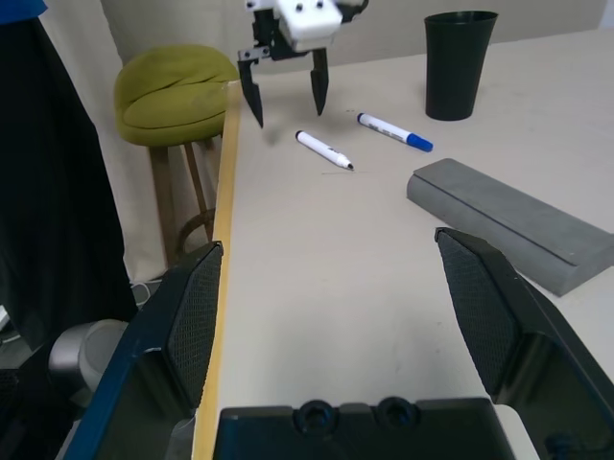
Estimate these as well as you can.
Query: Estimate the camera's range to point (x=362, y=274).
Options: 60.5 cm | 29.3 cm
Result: 29.3 cm
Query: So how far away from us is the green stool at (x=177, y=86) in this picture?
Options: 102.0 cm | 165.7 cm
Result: 102.0 cm
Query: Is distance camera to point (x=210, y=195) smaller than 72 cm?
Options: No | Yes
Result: No
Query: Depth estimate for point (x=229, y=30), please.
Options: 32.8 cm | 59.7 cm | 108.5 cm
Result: 108.5 cm
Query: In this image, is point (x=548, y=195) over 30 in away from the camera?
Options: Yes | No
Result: No
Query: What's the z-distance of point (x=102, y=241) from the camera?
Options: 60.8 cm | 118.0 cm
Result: 60.8 cm
